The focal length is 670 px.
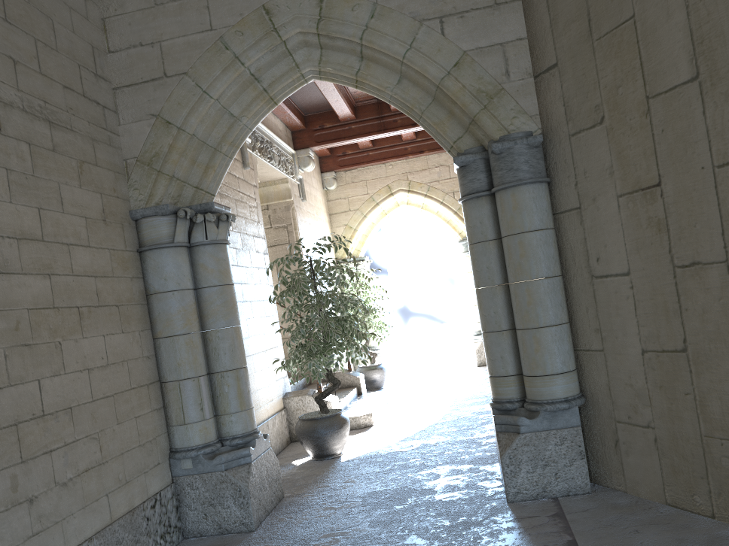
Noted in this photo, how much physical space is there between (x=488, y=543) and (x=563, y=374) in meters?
0.90

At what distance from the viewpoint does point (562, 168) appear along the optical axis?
3.23m

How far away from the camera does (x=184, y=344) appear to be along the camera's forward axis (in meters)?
3.46

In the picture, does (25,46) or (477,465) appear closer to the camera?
(25,46)

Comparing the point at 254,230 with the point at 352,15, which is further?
the point at 254,230

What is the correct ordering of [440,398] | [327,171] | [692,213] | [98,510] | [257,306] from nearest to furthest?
[692,213]
[98,510]
[257,306]
[440,398]
[327,171]

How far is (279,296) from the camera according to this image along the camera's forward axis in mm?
5080

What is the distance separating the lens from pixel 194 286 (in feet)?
11.9

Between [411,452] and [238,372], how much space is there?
5.11 ft

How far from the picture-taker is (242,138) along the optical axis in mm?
3685

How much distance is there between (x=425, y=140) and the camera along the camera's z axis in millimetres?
9002

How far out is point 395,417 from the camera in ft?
19.8

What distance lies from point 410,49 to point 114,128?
157 cm

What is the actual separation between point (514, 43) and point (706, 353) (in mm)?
1690

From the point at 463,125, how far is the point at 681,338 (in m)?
1.49

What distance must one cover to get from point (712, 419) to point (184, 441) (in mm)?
2464

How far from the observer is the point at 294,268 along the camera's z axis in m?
7.26

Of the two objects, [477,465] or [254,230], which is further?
[254,230]

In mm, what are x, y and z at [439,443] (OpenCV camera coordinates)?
(536, 1220, 4713)

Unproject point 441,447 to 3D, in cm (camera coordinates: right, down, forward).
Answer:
(54, 121, 458)

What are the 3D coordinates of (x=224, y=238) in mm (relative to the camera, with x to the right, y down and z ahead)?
(-767, -187, 3686)

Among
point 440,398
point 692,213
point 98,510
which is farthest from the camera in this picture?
point 440,398

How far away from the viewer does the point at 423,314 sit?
10943 mm
